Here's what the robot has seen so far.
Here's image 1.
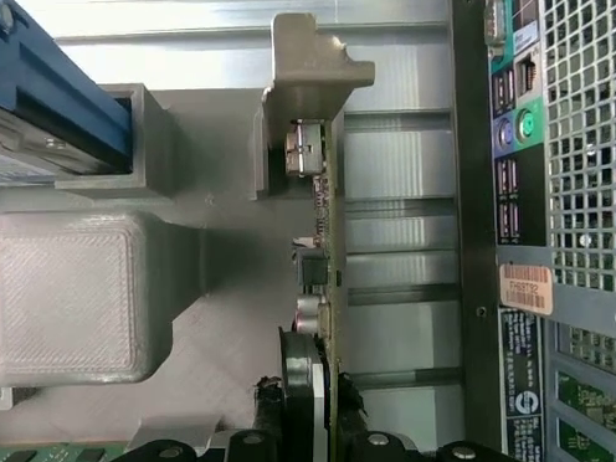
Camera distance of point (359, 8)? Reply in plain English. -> Roughly 23 cm from the viewpoint.
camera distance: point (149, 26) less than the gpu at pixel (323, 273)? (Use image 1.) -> no
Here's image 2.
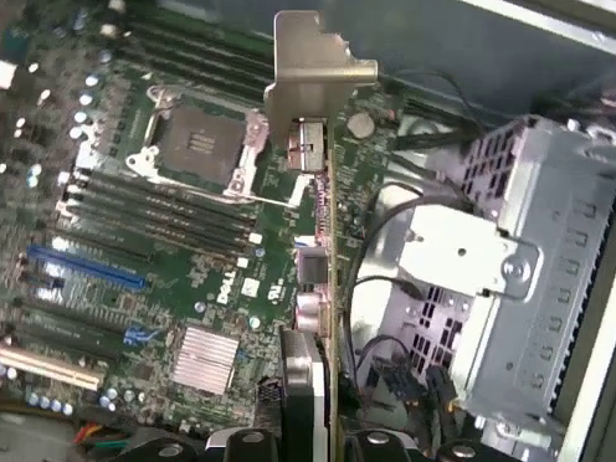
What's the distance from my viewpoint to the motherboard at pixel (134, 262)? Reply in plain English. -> About 37 cm.
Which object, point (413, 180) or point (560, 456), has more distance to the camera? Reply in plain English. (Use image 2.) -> Point (413, 180) is more distant.
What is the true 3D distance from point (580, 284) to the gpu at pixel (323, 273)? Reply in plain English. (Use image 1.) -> Close to 9 cm.
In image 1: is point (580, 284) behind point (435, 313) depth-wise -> no
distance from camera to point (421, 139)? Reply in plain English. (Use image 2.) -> It's roughly 41 cm from the lens.
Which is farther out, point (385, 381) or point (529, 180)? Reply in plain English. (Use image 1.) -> Farther: point (385, 381)
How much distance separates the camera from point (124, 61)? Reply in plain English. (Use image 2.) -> The depth is 37 cm.
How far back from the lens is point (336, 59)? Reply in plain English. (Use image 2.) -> Maybe 13 cm.
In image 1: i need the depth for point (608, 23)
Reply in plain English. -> 15 cm, roughly.
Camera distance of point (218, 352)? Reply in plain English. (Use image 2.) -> Approximately 37 cm.
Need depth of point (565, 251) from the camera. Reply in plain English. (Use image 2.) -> 32 cm, roughly.
